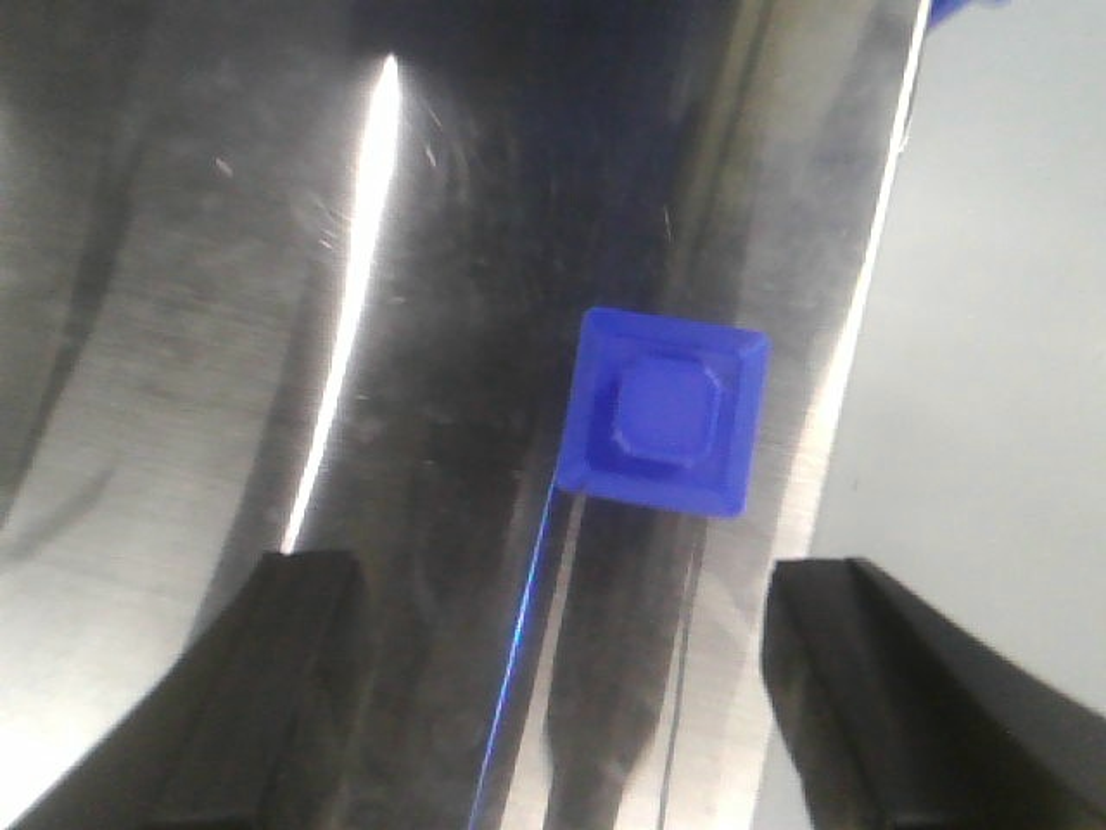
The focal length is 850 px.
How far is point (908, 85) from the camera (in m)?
0.286
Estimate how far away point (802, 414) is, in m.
0.269
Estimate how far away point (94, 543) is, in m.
0.269
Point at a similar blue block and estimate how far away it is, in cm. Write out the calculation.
Position in the image: (666, 388)
Endpoints: (647, 506), (678, 320)
Span in the image = √((678 - 647)² + (506 - 320)²) = 189 px
Real span ≈ 4.6 cm
Depth = focal length × real span / span in the image = 850 × 4.6 / 189 = 20.7 cm
